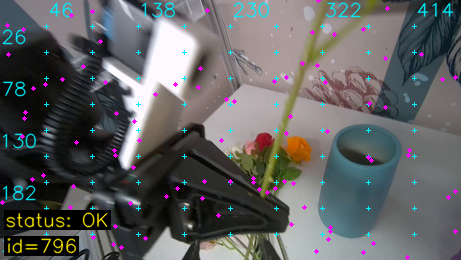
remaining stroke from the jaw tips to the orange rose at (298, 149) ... 0.336 m
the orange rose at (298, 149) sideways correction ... 0.180 m right
